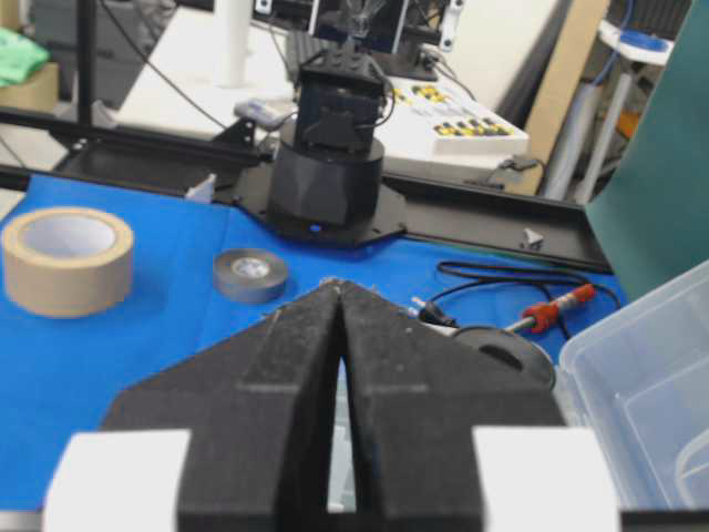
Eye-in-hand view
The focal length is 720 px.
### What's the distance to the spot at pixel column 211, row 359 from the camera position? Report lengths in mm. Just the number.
105

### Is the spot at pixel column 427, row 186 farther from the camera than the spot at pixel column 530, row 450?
yes

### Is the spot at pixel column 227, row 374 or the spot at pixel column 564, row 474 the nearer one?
spot at pixel column 564, row 474

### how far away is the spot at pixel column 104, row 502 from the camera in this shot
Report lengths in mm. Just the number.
77

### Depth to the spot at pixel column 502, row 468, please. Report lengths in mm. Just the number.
78

